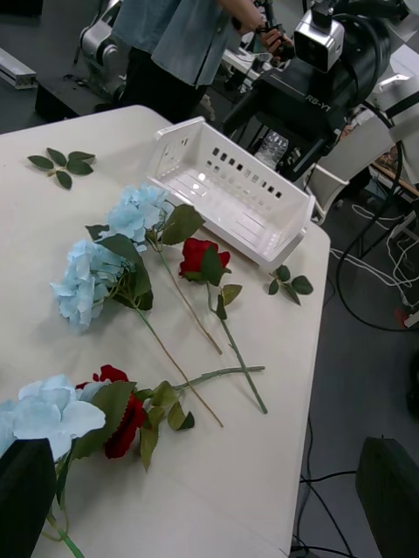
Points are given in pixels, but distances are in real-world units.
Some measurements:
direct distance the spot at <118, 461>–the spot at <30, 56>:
319cm
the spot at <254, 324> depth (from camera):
62cm
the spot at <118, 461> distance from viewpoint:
37cm
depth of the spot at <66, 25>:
338cm
